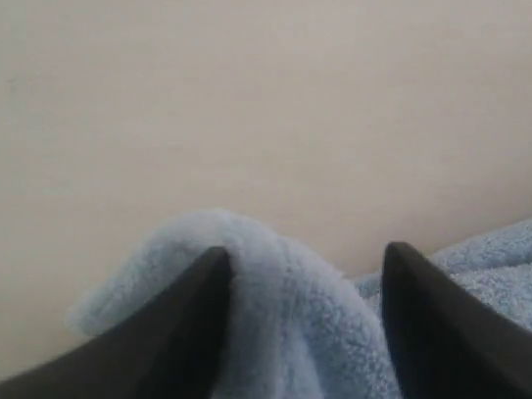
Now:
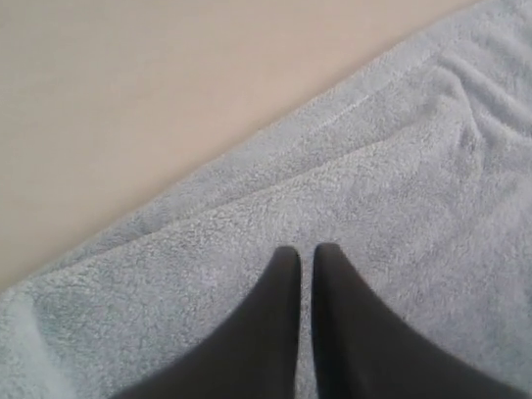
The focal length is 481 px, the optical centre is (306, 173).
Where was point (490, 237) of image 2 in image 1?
out of view
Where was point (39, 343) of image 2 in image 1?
hidden
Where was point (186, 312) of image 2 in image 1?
out of view
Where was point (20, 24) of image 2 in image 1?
out of view
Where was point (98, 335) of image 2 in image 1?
hidden
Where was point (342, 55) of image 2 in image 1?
out of view
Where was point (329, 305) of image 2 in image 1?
on the gripper
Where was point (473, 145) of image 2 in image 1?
out of view
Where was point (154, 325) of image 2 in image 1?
out of view
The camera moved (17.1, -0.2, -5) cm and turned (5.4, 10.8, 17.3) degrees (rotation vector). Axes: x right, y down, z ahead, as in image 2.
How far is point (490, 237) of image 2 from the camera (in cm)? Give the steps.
In image 1: out of view, so can't triangulate
Depth by eye ≈ 33.8 cm
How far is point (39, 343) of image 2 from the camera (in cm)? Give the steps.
In image 1: hidden, so can't triangulate
Depth by eye ≈ 24.6 cm
